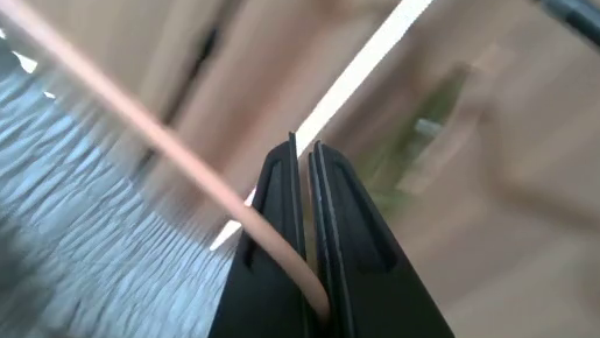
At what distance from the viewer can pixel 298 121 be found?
2.214ft

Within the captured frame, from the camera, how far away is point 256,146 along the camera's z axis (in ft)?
2.465

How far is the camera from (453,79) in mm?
494

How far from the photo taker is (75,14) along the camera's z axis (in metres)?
0.898
